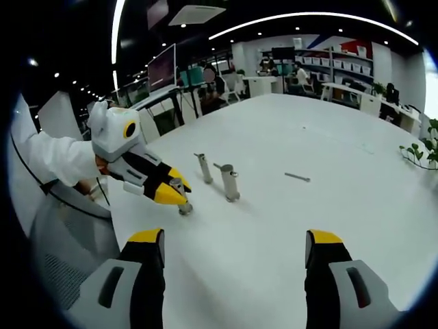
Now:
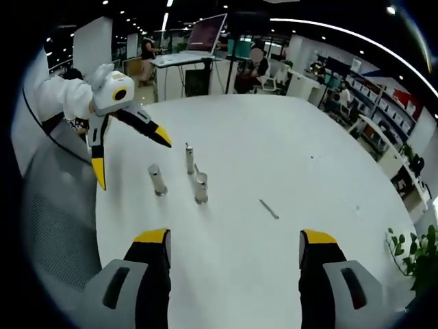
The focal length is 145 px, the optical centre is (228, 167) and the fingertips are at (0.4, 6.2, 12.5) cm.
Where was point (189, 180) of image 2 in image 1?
[212, 188]
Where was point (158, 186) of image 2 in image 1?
[182, 206]
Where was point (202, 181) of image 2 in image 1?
[229, 170]
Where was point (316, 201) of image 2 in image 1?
[330, 155]
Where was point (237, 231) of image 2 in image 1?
[283, 206]
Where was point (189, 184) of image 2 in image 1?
[214, 191]
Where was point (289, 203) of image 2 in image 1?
[310, 166]
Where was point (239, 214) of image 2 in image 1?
[275, 192]
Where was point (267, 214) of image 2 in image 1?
[299, 181]
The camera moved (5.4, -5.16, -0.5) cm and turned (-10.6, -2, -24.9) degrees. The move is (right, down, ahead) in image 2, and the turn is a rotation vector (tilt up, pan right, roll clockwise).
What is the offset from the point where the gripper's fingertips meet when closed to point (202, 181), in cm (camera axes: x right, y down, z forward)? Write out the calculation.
Match in image 1: (229, 170)
Lens distortion: small
Without the rotation = (229, 170) rotated by (10.6, 2, 24.9) degrees = (238, 145)
Parallax in x = 238 - 202 = 36 px
Pixels from centre = 238 - 228 = 10 px
Depth = (focal length * move right - pixels from centre * move ahead) / parallax = (145 * 5.4 - 10 * (-0.5)) / 36 = (783 - (-5)) / 36 = 788 / 36 = 21.9 cm
Right of the camera = (x - centre x) * depth / focal length = (202 - 228) * 21.9 / 145 = -3.9 cm
Down from the camera = (y - centre y) * depth / focal length = (181 - 167) * 21.9 / 145 = 2.1 cm
From the fingertips = (right, down, depth) - fingertips = (-3.9, 2.1, 21.9) - (0.4, 6.2, 12.5) = (-4.3, -4.1, 9.4) cm
Would closing now pinch that exact spot? no
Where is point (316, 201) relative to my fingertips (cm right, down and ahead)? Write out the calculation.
Match in image 1: (330, 155)
Lens distortion: noticeable, but triangulation still works here
Without the rotation = (330, 155) rotated by (10.6, 2, 24.9) degrees = (339, 175)
Parallax in y = 175 - 201 = -26 px
Pixels from centre = 175 - 167 = 8 px
Depth = (focal length * move down - pixels from centre * move ahead) / parallax = (145 * (-5.16) - 8 * (-0.5)) / (-26) = (-748.2 - (-4)) / (-26) = -744.2 / (-26) = 28.6 cm
Right of the camera ~ 20.4 cm
Down from the camera ~ 7.9 cm
From the fingertips = (right, down, depth) - fingertips = (20.4, 7.9, 28.6) - (0.4, 6.2, 12.5) = (20.0, 1.7, 16.1) cm
Would closing now pinch that exact spot? no
